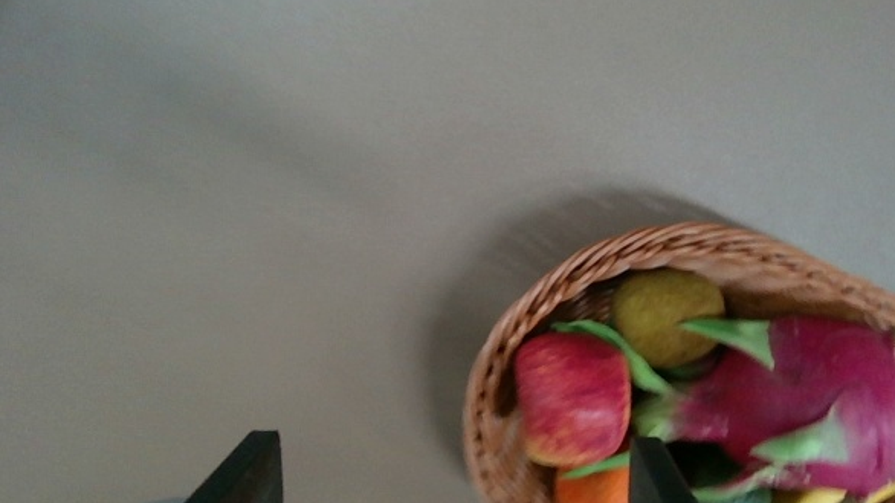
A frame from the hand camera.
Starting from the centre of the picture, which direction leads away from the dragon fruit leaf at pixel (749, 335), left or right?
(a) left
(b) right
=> (a)
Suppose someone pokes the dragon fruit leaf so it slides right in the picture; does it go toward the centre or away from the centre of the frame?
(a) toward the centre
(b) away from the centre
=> (b)
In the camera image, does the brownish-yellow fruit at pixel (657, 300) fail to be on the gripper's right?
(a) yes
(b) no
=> (b)
